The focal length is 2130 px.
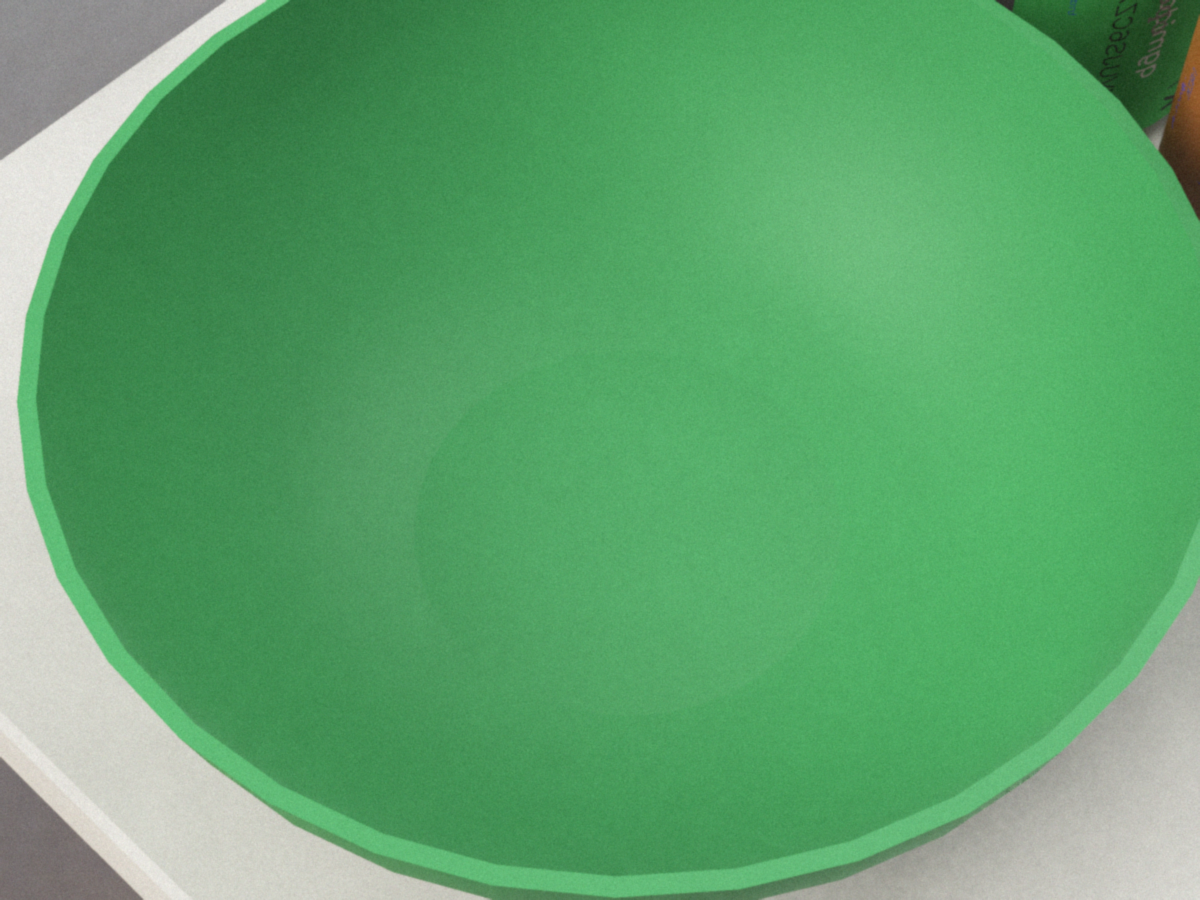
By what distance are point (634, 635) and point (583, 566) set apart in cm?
1.7

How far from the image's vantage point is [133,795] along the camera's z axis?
1.213 feet

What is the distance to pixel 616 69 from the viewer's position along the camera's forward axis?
413 mm

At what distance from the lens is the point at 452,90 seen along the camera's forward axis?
409mm

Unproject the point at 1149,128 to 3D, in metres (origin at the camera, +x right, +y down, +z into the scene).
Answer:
(0.116, -0.068, 0.451)

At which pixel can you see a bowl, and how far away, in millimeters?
[622, 426], 406 millimeters

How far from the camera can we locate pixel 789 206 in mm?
414

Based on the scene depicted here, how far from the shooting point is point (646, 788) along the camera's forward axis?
36.0 cm

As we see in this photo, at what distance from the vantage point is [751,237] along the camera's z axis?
41.7 cm

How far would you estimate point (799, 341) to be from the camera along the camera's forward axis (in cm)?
41.3

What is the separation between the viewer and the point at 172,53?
1.529 feet

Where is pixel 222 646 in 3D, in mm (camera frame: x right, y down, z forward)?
(-63, 33, 354)

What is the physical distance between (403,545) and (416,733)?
0.042m

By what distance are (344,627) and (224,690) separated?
38mm

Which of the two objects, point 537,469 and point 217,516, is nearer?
point 217,516

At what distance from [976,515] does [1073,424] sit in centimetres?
2.4

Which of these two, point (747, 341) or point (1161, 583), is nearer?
point (1161, 583)
